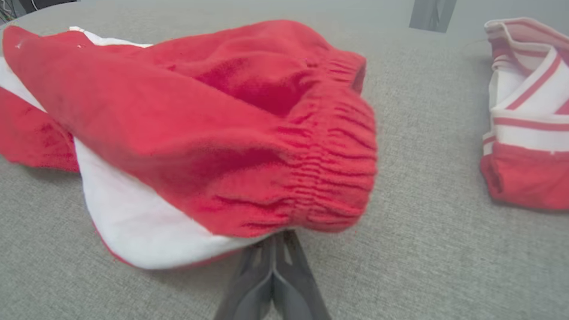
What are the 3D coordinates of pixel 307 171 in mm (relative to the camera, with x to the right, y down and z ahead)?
(6, 3, 85)

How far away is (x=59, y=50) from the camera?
0.441ft

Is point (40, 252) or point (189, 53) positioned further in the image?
point (189, 53)

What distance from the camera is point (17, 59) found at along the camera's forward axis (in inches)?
5.86

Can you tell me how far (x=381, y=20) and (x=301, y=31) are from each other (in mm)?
520

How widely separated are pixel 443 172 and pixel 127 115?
15.2 centimetres

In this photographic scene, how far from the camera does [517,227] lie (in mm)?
136

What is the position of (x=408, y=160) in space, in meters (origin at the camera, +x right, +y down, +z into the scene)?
(0.068, 0.001, 0.168)

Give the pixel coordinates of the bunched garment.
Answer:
(220,123)

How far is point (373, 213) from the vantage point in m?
0.142

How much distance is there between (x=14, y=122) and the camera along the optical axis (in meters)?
0.163

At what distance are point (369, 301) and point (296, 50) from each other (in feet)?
0.374

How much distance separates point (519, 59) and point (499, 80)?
0.073ft

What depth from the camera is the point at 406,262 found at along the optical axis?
12.6 cm

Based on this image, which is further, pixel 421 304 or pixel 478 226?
pixel 478 226

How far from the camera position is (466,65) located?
0.255 meters

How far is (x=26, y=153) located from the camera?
0.530 ft

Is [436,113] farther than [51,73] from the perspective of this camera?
Yes
